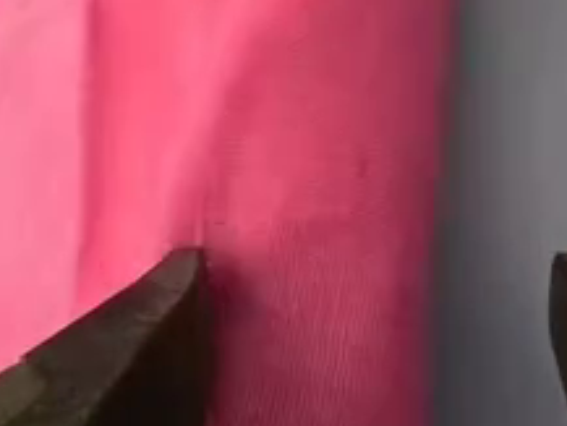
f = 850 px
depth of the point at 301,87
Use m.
0.12 metres

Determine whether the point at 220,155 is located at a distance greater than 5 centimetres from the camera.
yes

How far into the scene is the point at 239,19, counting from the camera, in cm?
12 centimetres

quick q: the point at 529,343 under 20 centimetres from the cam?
yes

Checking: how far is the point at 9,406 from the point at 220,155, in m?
0.06 metres

